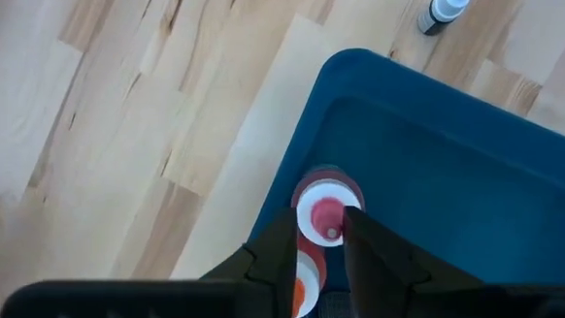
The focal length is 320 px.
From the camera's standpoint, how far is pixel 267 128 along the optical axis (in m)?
0.228

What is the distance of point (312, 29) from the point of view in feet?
0.731

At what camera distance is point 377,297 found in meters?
0.071

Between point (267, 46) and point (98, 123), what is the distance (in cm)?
13.9

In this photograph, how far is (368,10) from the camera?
21.9 centimetres

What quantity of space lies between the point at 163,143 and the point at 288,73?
0.105 m

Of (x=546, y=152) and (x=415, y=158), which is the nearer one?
(x=546, y=152)

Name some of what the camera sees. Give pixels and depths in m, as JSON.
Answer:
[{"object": "red-capped bottle", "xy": [327, 215], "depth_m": 0.120}]

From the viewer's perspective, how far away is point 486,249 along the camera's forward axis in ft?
0.707

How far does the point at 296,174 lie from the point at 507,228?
15.4cm

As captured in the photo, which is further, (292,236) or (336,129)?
(336,129)

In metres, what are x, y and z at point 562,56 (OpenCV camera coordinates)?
(0.190, -0.069, 0.206)

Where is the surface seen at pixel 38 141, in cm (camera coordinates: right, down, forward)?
(-18.7, -1.4, 24.6)

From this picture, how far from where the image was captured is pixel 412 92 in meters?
0.179

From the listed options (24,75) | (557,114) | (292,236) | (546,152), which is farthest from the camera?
(24,75)

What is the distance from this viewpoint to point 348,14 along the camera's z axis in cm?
22.0

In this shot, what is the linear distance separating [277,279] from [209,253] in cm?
18.9

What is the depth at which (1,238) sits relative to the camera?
25.2cm
